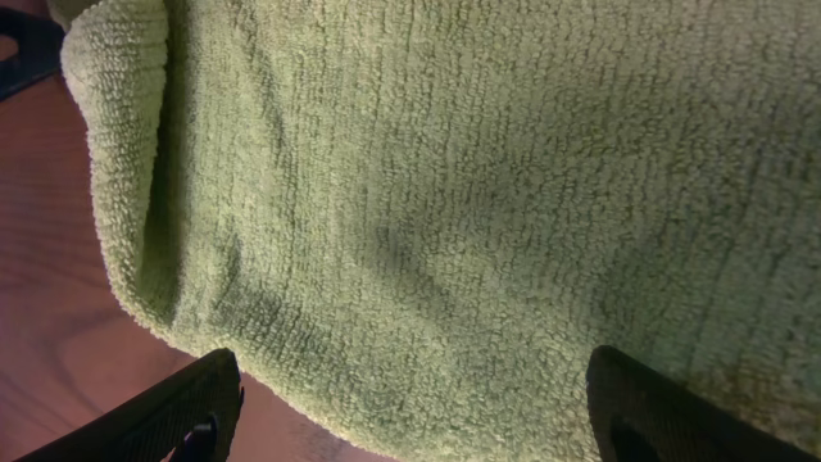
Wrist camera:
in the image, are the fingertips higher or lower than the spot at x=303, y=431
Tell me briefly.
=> The fingertips are higher in the image.
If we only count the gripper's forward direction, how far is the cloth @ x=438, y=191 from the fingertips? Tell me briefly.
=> Something like 0.032 meters.
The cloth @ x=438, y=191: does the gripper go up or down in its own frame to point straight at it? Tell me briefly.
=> You'd move up.
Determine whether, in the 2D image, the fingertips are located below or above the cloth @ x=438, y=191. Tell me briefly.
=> The fingertips appear below the cloth @ x=438, y=191 in the 2D image.
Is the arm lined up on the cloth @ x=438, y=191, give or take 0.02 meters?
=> no
